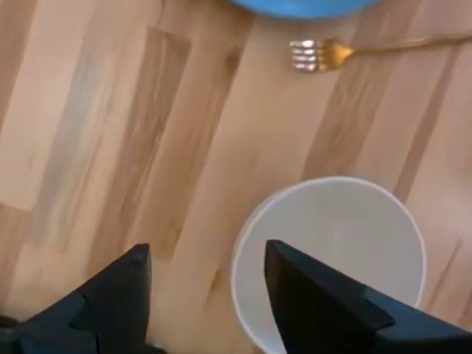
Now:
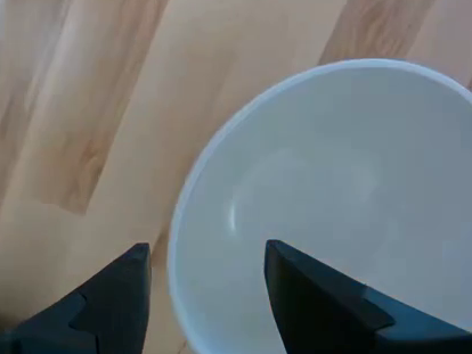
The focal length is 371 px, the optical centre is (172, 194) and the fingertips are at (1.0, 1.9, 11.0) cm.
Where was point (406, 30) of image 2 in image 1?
[359, 136]
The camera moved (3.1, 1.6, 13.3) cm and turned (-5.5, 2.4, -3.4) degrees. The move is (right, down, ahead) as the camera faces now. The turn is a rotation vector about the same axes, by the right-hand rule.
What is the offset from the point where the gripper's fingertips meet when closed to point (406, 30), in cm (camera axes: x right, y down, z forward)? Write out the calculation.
Same point in image 1: (359, 136)
Lens distortion: small
With the camera's turn undone = (359, 136) rotated by (5.5, -2.4, 3.4) degrees = (347, 111)
Parallax in y = 111 - 30 = 81 px
Pixels from centre = 111 - 194 = -83 px
Depth = (focal length × move down - pixels from centre × move ahead) / parallax = (371 × 1.6 - (-83) × 13.3) / 81 = (593.6 - (-1103.9)) / 81 = 1697.5 / 81 = 21.0 cm
Right of the camera ≈ 13.5 cm
Down from the camera ≈ -9.4 cm
Offset = (right, down, depth) - fingertips = (13.5, -9.4, 21.0) - (1.0, 1.9, 11.0) = (12.5, -11.3, 10.0) cm
Between the fingers? no
